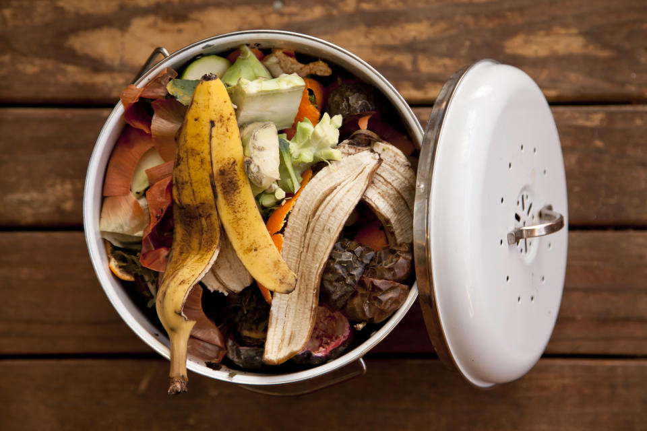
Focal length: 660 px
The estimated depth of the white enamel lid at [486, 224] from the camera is 373 millimetres.
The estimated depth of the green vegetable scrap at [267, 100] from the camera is 388 millimetres.
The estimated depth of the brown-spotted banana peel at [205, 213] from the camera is 384 millimetres.
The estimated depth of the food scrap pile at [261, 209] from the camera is 405 millimetres.
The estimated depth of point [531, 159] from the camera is 419 millimetres.
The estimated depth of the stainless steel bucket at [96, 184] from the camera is 408 millimetres.
